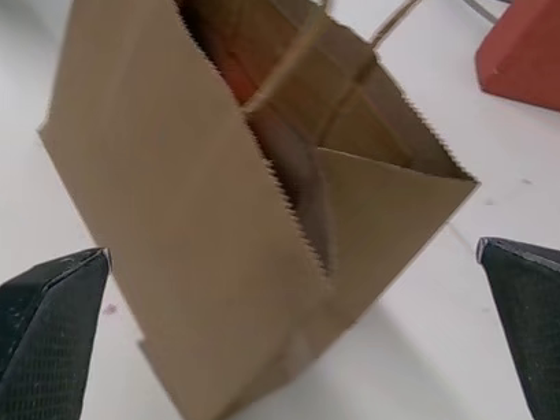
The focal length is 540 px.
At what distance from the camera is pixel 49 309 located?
2.84 inches

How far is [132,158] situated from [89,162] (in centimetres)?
5.2

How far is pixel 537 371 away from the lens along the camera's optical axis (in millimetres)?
88

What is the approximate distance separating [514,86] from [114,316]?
366 millimetres

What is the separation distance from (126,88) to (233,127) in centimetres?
7.1

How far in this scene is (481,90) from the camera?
1.496 feet

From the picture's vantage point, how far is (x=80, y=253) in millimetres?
96

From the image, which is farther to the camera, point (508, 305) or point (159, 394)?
point (159, 394)

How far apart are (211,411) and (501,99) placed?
0.358 m

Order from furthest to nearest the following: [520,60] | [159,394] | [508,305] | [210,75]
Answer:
[520,60]
[159,394]
[210,75]
[508,305]

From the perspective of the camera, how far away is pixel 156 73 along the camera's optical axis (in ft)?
0.636

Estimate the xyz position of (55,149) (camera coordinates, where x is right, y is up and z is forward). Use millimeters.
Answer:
(-125, 34, 293)

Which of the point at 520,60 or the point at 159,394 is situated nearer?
the point at 159,394

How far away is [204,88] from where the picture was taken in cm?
17.4

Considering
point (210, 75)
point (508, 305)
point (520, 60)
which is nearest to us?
point (508, 305)

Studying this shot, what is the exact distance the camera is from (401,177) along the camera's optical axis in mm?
163

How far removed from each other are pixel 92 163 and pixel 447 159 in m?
0.168

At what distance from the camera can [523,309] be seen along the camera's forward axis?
3.58 inches

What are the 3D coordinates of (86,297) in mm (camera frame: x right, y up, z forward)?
(-32, -15, 89)

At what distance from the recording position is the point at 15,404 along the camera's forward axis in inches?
2.45

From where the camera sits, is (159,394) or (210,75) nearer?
(210,75)

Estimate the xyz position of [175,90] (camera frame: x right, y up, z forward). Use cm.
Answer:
(-3.6, 4.1, 18.6)

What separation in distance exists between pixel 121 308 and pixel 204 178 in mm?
117
